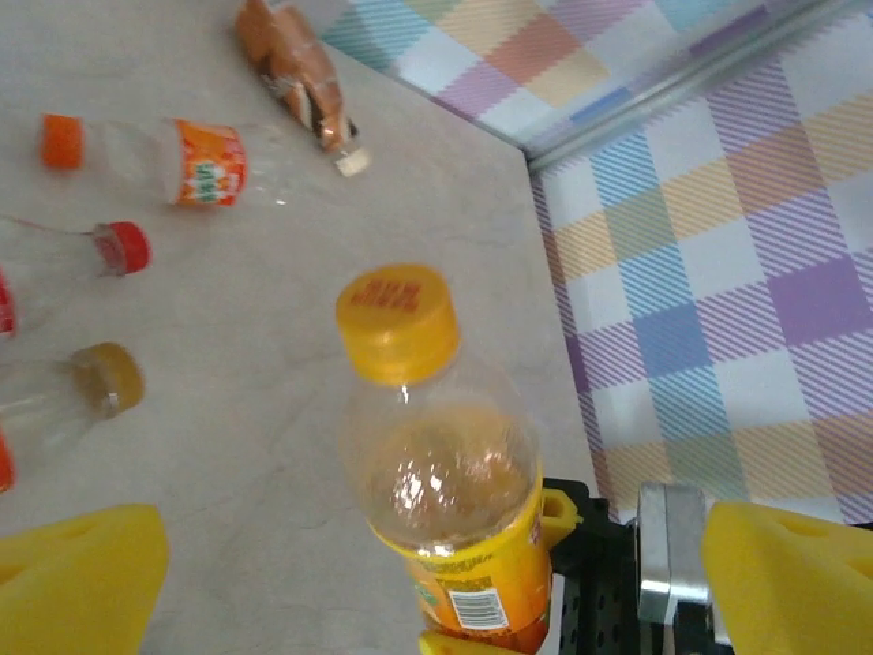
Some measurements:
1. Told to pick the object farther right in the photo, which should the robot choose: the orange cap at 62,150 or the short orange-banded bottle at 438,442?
the short orange-banded bottle
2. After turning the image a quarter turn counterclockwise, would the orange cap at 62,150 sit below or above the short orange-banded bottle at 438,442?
below
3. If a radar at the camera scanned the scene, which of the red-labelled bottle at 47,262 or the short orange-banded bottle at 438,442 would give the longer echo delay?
the red-labelled bottle
